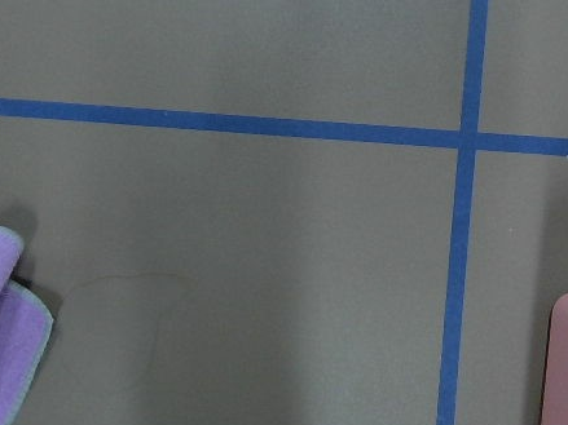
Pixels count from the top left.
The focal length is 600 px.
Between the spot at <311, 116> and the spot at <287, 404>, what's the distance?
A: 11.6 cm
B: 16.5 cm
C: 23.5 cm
B
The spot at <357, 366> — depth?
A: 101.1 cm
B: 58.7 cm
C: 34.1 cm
C
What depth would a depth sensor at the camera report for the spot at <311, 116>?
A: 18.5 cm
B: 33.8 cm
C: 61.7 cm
B
